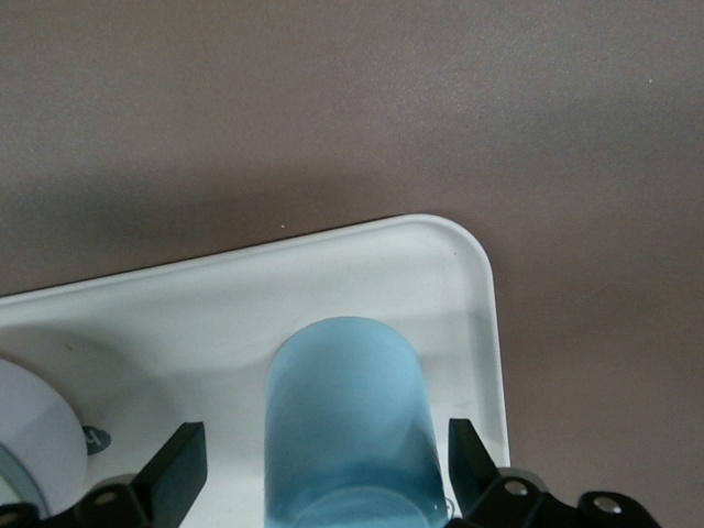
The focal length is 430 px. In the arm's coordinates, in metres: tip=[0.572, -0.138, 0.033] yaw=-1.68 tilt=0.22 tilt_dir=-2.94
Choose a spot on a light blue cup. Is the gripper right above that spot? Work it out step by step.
Light blue cup: pixel (350, 453)
Going straight down, the gripper lands at: (327, 374)
Error right in the image ≈ 0.007 m
Error up in the image ≈ 0.018 m, after correcting for the viewing angle (in raw pixels, the point is below the landing spot)
Image right, in the arm's axes = (cos(yaw), sin(yaw)) = (cos(-1.68), sin(-1.68)) = (-0.109, -0.994)
Image up, in the arm's axes = (-sin(yaw), cos(yaw)) = (0.994, -0.109)
Move = error right · image right + error up · image up = 0.007 · (-0.109, -0.994) + 0.018 · (0.994, -0.109) = (0.017, -0.009) m
Target = tip + move = (0.572, -0.138) + (0.017, -0.009) = (0.589, -0.147) m
Length of the move = √(0.017² + (-0.009)²) = 0.019 m
Lined up (within 0.02 m)? 0.019 < 0.02, so yes
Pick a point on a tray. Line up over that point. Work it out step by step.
Tray: pixel (152, 349)
Going straight down, the gripper lands at: (327, 374)
Error right in the image ≈ -0.078 m
Error up in the image ≈ 0.018 m
Image right, in the arm's axes = (cos(yaw), sin(yaw)) = (cos(-1.68), sin(-1.68)) = (-0.109, -0.994)
Image up, in the arm's axes = (-sin(yaw), cos(yaw)) = (0.994, -0.109)
Move = error right · image right + error up · image up = -0.078 · (-0.109, -0.994) + 0.018 · (0.994, -0.109) = (0.026, 0.076) m
Target = tip + move = (0.572, -0.138) + (0.026, 0.076) = (0.598, -0.062) m
Length of the move = √(0.026² + 0.076²) = 0.080 m
Already lined up (within 0.02 m)? 0.080 ≥ 0.02, so no
